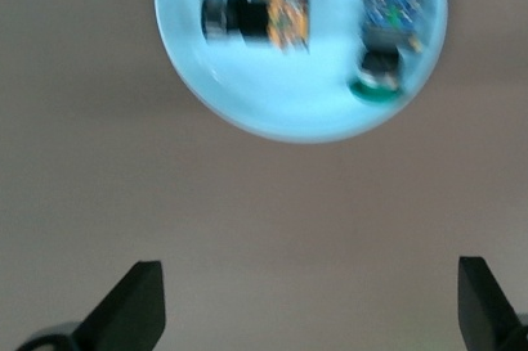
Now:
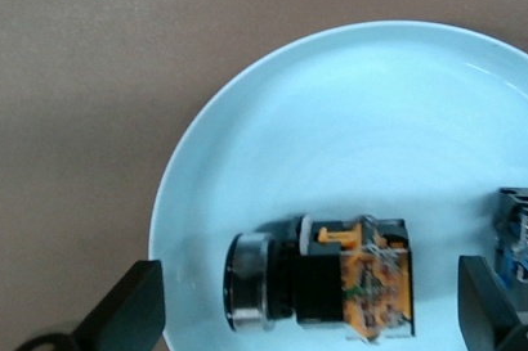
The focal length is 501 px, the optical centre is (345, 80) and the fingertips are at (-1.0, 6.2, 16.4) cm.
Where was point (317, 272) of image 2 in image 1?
[254, 11]
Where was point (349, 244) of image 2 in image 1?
out of view
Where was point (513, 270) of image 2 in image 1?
[366, 20]
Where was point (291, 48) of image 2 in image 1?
out of view
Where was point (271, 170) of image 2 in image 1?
out of view
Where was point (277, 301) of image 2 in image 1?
[231, 23]
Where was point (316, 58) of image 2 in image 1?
out of view
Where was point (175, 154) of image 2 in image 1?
out of view
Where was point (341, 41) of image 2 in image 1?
out of view
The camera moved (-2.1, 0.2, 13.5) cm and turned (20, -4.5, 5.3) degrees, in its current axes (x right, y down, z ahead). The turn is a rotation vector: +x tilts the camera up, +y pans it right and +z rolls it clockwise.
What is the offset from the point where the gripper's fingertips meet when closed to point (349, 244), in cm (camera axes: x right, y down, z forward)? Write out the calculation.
In image 1: out of view, so can't triangulate
Depth by eye ≈ 17.9 cm
Right of the camera = (x - centre x) × depth / focal length = (349 - 345) × 17.9 / 501 = 0.1 cm
Down from the camera = (y - centre y) × depth / focal length = (244 - 80) × 17.9 / 501 = 5.9 cm
From the fingertips = (right, down, depth) - fingertips = (0.1, 5.9, 17.9) - (-1.0, 6.2, 16.4) = (1.1, -0.3, 1.5) cm
Between the fingers? maybe
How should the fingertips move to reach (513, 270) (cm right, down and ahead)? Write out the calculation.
In image 1: (366, 20)
Lens distortion: small
Corrected for the turn = (366, 20) rotated by (-20, 4.5, -5.3) degrees = (409, 194)
Disparity in x = 409 - 513 = -104 px
Pixels from centre = 409 - 345 = 64 px
Depth = (focal length × move right - pixels from centre × move ahead) / disparity = (501 × (-2.1) - 64 × 13.5) / (-104) = (-1052.1 - 864) / (-104) = -1916.1 / (-104) = 18.4 cm
Right of the camera = (x - centre x) × depth / focal length = (513 - 345) × 18.4 / 501 = 6.2 cm
Down from the camera = (y - centre y) × depth / focal length = (270 - 80) × 18.4 / 501 = 7.0 cm
From the fingertips = (right, down, depth) - fingertips = (6.2, 7.0, 18.4) - (-1.0, 6.2, 16.4) = (7.2, 0.8, 2.0) cm
Between the fingers? no
